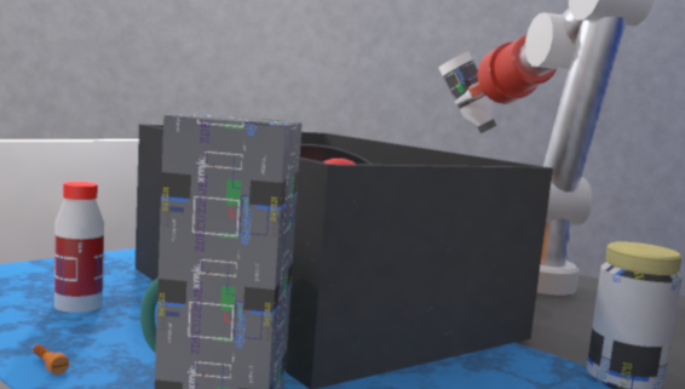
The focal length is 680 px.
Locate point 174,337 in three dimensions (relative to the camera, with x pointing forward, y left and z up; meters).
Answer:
(0.385, 0.095, -0.081)

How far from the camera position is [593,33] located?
2.484 ft

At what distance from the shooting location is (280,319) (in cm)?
40.8

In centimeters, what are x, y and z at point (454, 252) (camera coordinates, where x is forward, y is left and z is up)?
(57.4, -9.6, -5.0)

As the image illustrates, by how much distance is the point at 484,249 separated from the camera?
23.48 inches

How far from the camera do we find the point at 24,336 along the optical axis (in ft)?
1.88

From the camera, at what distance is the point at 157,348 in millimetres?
386

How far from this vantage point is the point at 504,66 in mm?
912

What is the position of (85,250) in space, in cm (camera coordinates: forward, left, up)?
(63.5, 23.8, -5.2)

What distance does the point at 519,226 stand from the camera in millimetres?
620

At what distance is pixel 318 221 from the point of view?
493 mm

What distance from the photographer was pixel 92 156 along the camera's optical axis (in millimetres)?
1168
